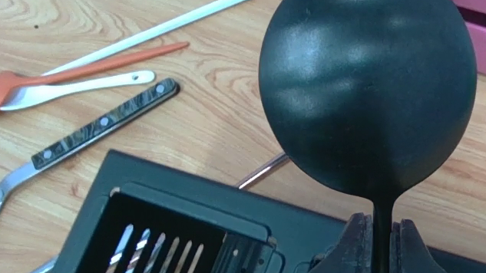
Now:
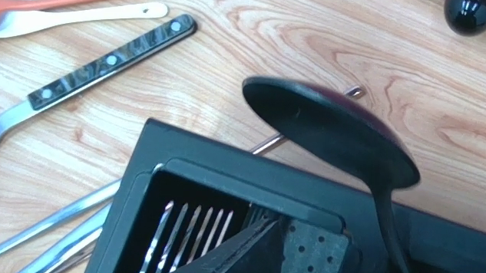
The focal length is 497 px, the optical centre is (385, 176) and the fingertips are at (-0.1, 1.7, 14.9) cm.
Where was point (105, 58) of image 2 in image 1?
[99, 120]
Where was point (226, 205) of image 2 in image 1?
[193, 236]
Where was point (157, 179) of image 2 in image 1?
[113, 200]
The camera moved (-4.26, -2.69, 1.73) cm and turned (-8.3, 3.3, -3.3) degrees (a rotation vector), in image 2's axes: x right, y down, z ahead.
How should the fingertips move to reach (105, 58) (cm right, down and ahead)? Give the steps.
Same point in image 1: (99, 120)
Lens distortion: small
Corrected for the turn = (99, 120) rotated by (8.3, -3.3, 3.3) degrees = (56, 23)
Parallax in x = 56 - 105 = -49 px
Pixels from centre = 56 - 385 = -329 px
Depth = (focal length × move right - pixels from centre × move ahead) / parallax = (497 × (-4.26) - (-329) × 1.73) / (-49) = (-2117.22 - (-569.17)) / (-49) = -1548.05 / (-49) = 31.6 cm
Right of the camera ≈ -18.0 cm
Down from the camera ≈ -7.6 cm
From the fingertips = (right, down, depth) - fingertips = (-18.0, -7.6, 31.6) - (-0.1, 1.7, 14.9) = (-17.9, -9.3, 16.7) cm
Between the fingers? no
